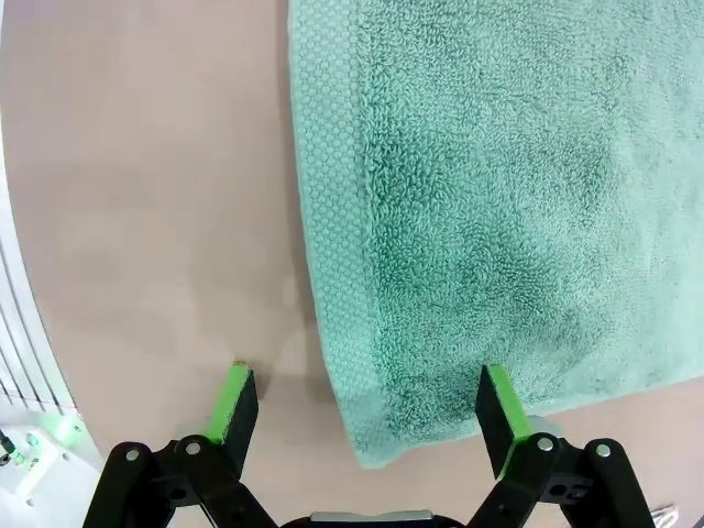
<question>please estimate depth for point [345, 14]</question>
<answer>9.7 cm</answer>
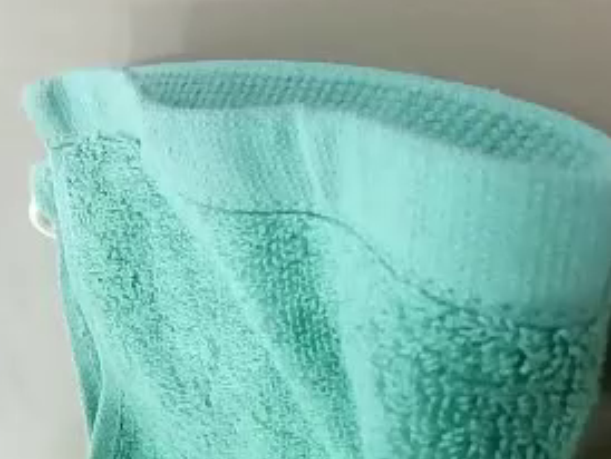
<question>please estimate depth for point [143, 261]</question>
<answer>18.9 cm</answer>
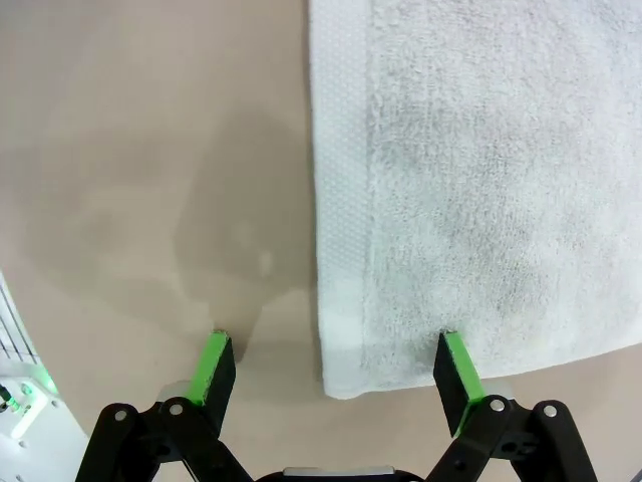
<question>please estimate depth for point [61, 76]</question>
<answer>9.7 cm</answer>
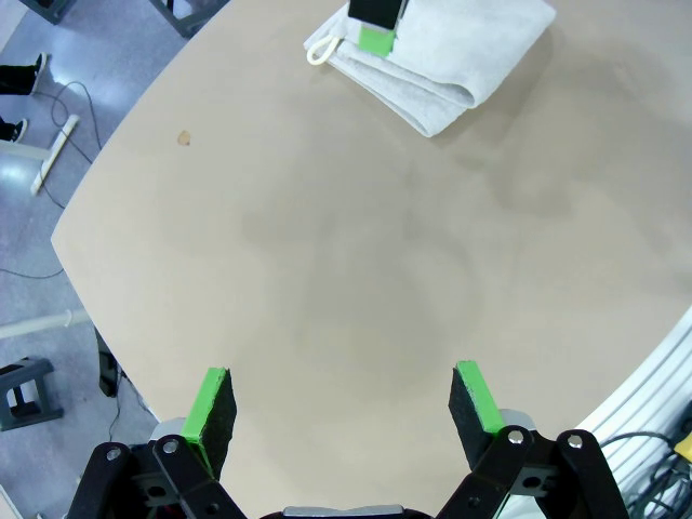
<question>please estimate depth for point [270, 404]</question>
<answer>37.7 cm</answer>
